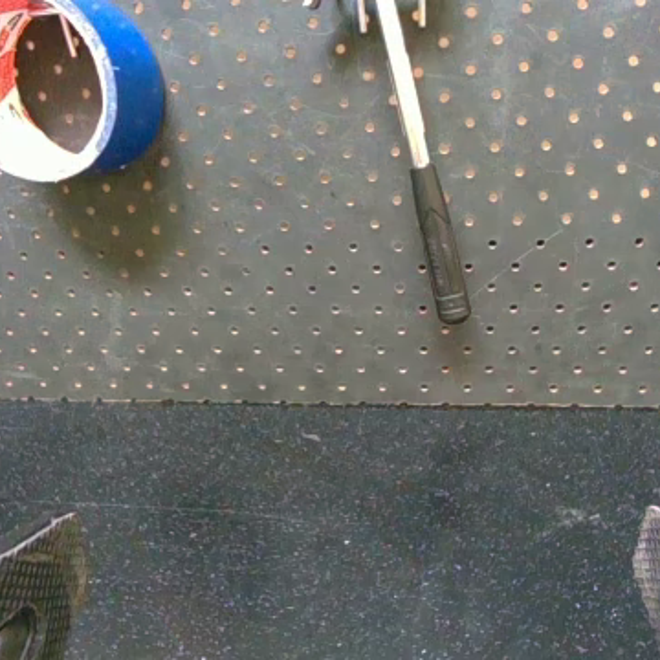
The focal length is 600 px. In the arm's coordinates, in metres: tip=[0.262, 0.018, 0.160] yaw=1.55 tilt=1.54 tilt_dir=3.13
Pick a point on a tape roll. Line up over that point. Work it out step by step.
Tape roll: pixel (134, 92)
Going straight down, the gripper lands: below the image
Gap right in the image ≈ -0.115 m
Gap up in the image ≈ 0.242 m
Image right, in the arm's axes = (cos(yaw), sin(yaw)) = (cos(1.55), sin(1.55)) = (0.021, 1.000)
Image up, in the arm's axes = (-sin(yaw), cos(yaw)) = (-1.000, 0.021)
Move = gap right × image right + gap up × image up = -0.115 × (0.021, 1.000) + 0.242 × (-1.000, 0.021) = (-0.244, -0.110) m
Goal = tip + move = (0.262, 0.018) + (-0.244, -0.110) = (0.018, -0.092) m
Length of the move = √((-0.244)² + (-0.110)²) = 0.268 m
Lined up to begin with (within 0.02 m)? 0.268 ≥ 0.02, so no
